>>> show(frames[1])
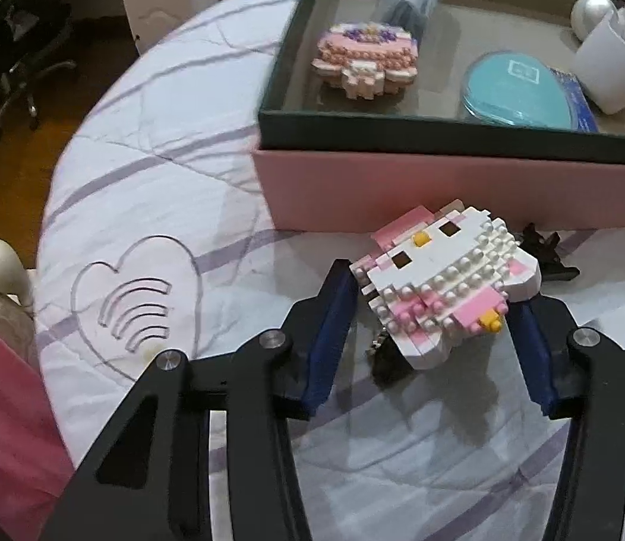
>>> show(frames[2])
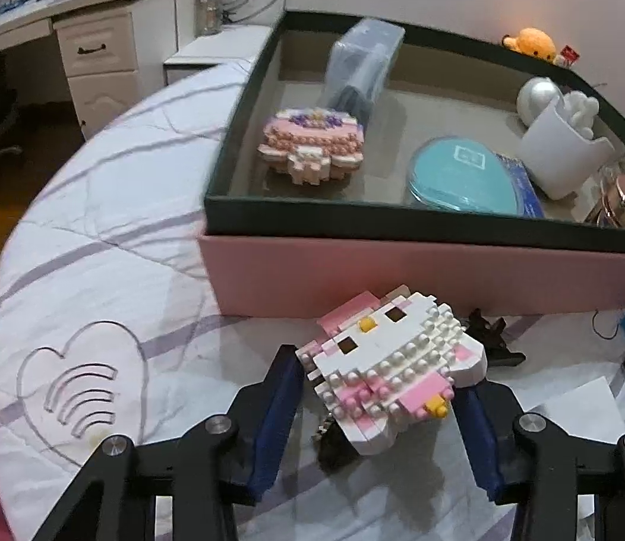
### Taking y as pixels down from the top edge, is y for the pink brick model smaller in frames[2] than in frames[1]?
No.

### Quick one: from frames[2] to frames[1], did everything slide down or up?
Up.

